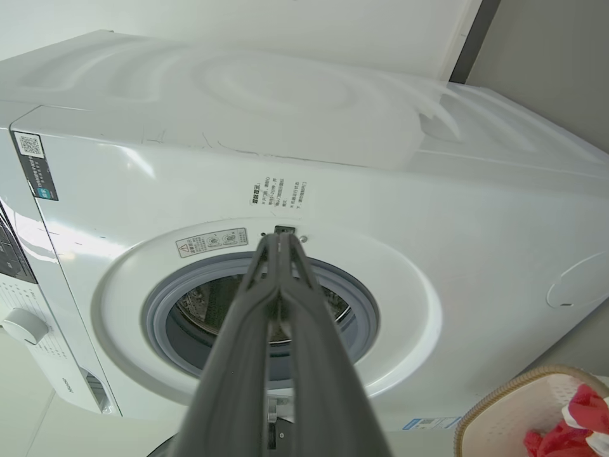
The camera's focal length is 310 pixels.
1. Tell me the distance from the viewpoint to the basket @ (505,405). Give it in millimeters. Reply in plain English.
Around 480 millimeters.
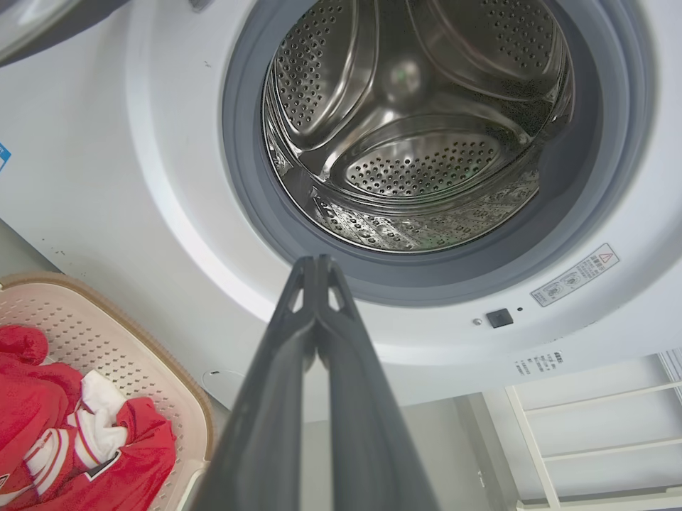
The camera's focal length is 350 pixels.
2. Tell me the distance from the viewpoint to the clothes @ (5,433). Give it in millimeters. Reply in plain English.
Around 300 millimeters.
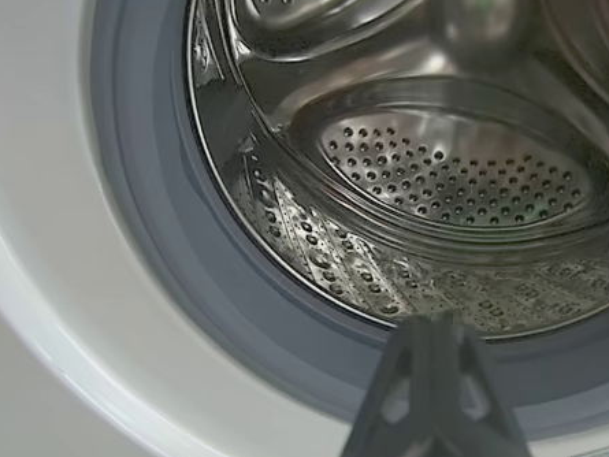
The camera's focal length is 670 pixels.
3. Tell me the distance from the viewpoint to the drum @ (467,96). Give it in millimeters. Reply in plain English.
Around 689 millimeters.
